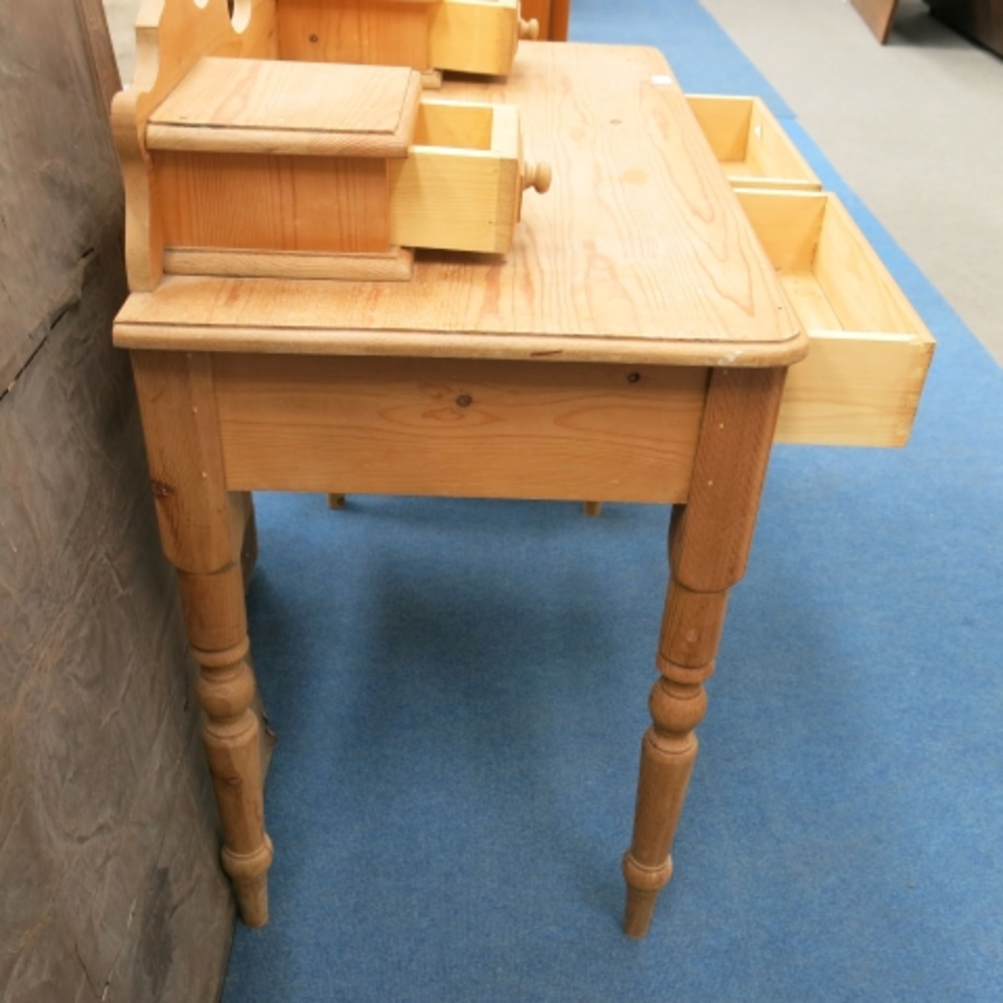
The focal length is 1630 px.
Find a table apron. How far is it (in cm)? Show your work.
Location: (456, 426)
Opposite edges: (220, 421), (697, 433)
Span in pixels = √((697 - 220)² + (433 - 421)²) = 477 px
True span ≈ 42.5 cm
Distance from the camera = focal length × true span / span in pixels = 1630 × 42.5 / 477 = 145.2 cm
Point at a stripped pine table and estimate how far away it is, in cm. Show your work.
Location: (529, 391)
Opposite edges: (168, 554), (861, 241)
Span in pixels = √((861 - 168)² + (554 - 241)²) = 760 px
True span ≈ 68.5 cm
Distance from the camera = focal length × true span / span in pixels = 1630 × 68.5 / 760 = 146.9 cm
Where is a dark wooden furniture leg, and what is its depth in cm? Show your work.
Location: (699, 614)
Opposite edges: (631, 935), (747, 369)
Span in pixels = √((747 - 631)² + (935 - 369)²) = 578 px
True span ≈ 54.7 cm
Distance from the camera = focal length × true span / span in pixels = 1630 × 54.7 / 578 = 154.3 cm
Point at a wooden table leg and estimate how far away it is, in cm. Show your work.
Location: (209, 597)
Opposite edges: (168, 352), (261, 922)
Span in pixels = √((261 - 168)² + (922 - 352)²) = 578 px
True span ≈ 54.7 cm
Distance from the camera = focal length × true span / span in pixels = 1630 × 54.7 / 578 = 154.3 cm
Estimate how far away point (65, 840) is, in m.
1.39
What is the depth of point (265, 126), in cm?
135.2
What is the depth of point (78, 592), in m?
1.45
